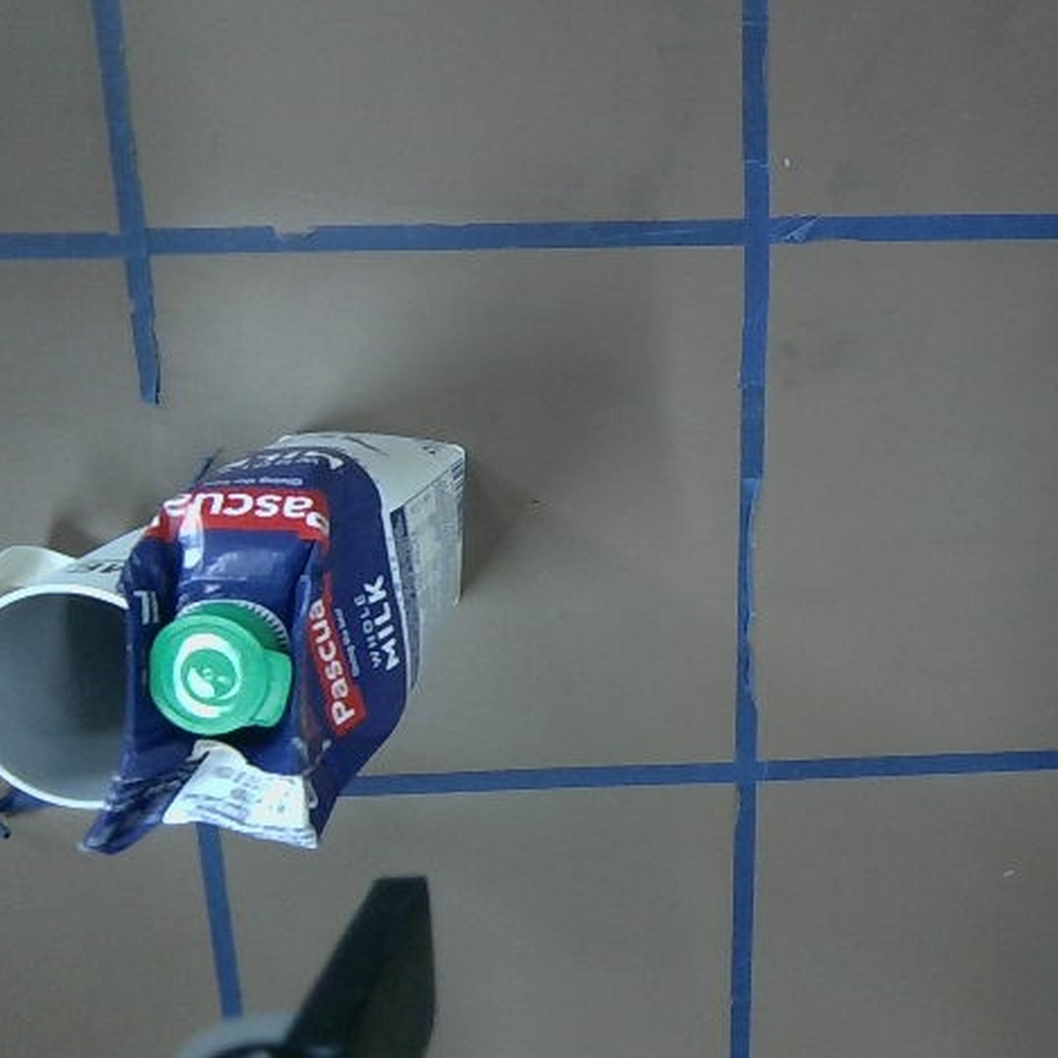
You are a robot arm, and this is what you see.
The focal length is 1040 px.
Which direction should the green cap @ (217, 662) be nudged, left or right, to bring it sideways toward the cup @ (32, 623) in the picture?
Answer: Left
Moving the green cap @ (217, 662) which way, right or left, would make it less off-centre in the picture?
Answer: Right
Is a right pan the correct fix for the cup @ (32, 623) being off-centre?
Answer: No
